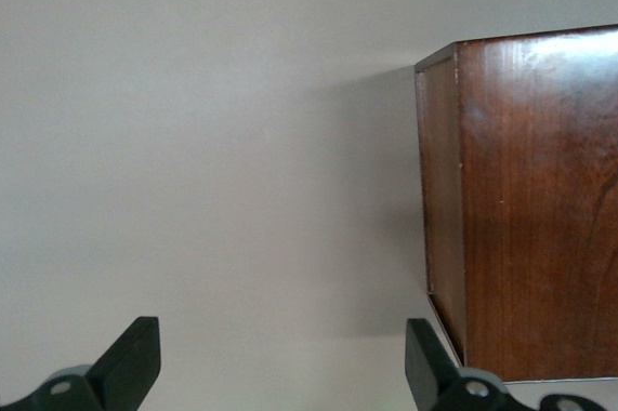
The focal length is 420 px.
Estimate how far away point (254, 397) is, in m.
0.69
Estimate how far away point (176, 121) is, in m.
0.62
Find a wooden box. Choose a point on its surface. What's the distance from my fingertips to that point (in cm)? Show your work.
Where the fingertips would meet: pixel (282, 340), depth ≈ 16.4 cm
Wooden box: pixel (543, 198), depth ≈ 39.1 cm
Forward = object depth - fingertip depth = 39.1 - 16.4 = 22.7 cm
Right of the fingertips ≈ 23.1 cm
Down from the fingertips ≈ -4.7 cm
Distance = √(forward² + right² + down²) = √(22.7² + 23.1² + (-4.7)²) = 32.7 cm
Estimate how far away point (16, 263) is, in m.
0.68
